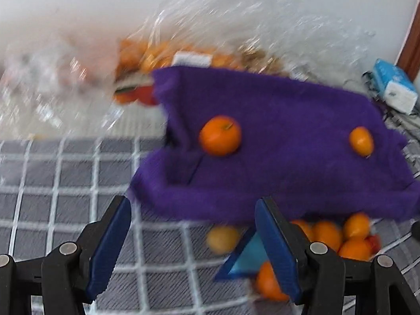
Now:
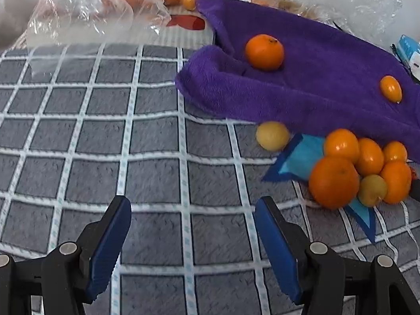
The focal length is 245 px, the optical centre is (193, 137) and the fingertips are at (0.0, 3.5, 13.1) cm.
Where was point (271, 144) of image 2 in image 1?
[219, 249]
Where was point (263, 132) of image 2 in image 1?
[212, 239]
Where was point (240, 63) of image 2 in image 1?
[194, 155]
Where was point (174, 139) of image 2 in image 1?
[133, 251]
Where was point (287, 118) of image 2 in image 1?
[240, 214]
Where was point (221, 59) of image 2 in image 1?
[170, 165]
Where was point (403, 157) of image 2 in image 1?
[366, 227]
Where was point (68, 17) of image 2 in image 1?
[29, 102]
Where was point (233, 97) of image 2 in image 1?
[184, 205]
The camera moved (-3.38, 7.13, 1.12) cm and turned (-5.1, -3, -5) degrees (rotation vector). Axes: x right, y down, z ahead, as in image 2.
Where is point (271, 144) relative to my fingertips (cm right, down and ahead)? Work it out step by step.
In image 1: (219, 249)
Lens distortion: too large to triangulate
Depth ≈ 17.8 cm
Right of the camera ≈ 5.9 cm
Down from the camera ≈ 0.5 cm
From the fingertips = (right, down, depth) − fingertips = (5.9, 0.5, 17.8) − (0.0, 3.5, 13.1) = (5.9, -3.0, 4.7) cm
Between the fingers? no
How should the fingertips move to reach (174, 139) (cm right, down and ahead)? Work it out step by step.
In image 1: (133, 251)
Lens distortion: too large to triangulate
Depth ≈ 17.9 cm
Right of the camera = (x − centre x) × depth / focal length = (174 − 193) × 17.9 / 245 = -1.4 cm
Down from the camera = (y − centre y) × depth / focal length = (139 − 137) × 17.9 / 245 = 0.1 cm
From the fingertips = (right, down, depth) − fingertips = (-1.4, 0.1, 17.9) − (0.0, 3.5, 13.1) = (-1.4, -3.4, 4.8) cm
Between the fingers? no
